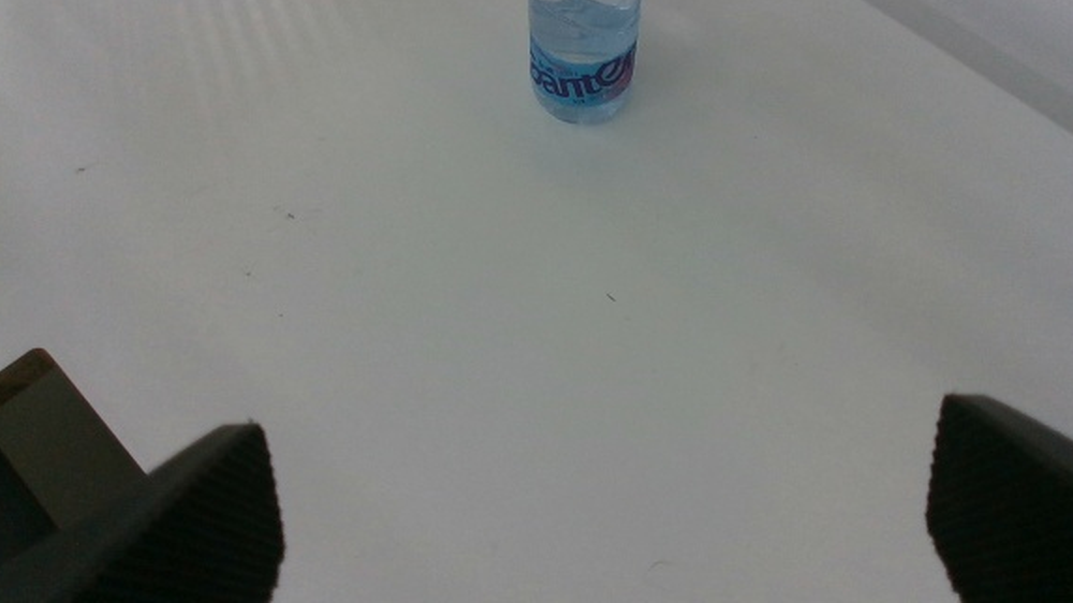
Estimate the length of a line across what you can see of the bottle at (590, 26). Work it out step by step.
Actual size ≈ 6.2 cm
Edge pixels: (530, 26), (637, 26)
Apparent size = 637 − 530 = 107 px
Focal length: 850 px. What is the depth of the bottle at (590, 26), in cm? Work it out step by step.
Depth = focal length × actual size / apparent size = 850 × 6.2 / 107 = 49.3 cm
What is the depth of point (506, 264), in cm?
50.4
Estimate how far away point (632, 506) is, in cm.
44.1
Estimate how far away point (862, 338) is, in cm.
49.3
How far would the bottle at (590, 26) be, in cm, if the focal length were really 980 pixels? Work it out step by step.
Depth = focal length × actual size / apparent size = 980 × 6.2 / 107 = 56.8 cm
